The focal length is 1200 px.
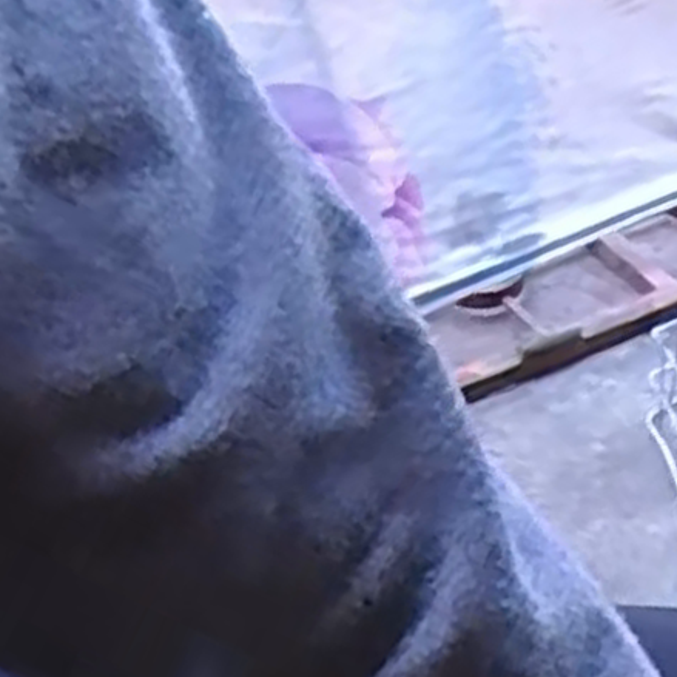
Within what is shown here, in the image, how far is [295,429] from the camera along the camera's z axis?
0.622 feet

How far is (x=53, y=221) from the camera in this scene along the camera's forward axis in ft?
0.575

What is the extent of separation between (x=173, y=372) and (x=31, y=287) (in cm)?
2.4

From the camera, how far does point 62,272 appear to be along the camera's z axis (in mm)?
176

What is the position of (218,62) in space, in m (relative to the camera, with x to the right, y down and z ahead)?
(-0.020, -0.045, 0.204)

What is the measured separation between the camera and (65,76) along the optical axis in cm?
17.9

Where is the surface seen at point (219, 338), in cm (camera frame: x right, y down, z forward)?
(-1.8, 0.0, 18.8)

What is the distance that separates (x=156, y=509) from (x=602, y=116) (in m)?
1.158

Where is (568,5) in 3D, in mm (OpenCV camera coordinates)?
(232, -333, 1230)

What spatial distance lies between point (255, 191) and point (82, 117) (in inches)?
1.21

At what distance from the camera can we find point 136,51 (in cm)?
18.6

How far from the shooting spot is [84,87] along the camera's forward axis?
0.180 meters

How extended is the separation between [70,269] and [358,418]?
5.4 cm

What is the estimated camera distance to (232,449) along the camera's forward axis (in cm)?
18.3

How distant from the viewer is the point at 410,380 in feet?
0.673

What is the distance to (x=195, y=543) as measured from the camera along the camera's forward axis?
0.184 metres

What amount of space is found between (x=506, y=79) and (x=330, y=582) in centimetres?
106.8
